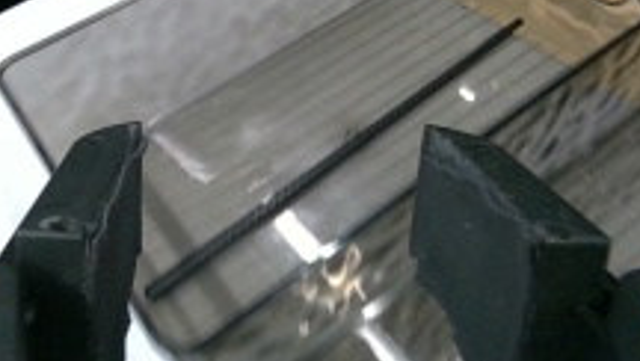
Q: distance from camera to the spot at <339, 39>, in cm? Just the number.
A: 35.6
Q: Depth estimate for the black chopstick at <345, 152>, please. Answer in cm. Just the number.
A: 30.6
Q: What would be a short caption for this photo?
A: Thin black rod between gripper jaws
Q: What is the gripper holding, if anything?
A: Nothing; its jaws are open
Q: I want to know how far the black chopstick at <345, 152> is from the spot at <457, 75>. Answer in cm. Just the number.
A: 7.5
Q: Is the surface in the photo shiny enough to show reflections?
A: Yes, it shows bright glints and reflections.
Q: Determine whether the spot at <579, 36> or the spot at <549, 208> is closer to the camera.
A: spot at <549, 208>
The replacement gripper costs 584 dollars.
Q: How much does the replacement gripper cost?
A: 584 dollars
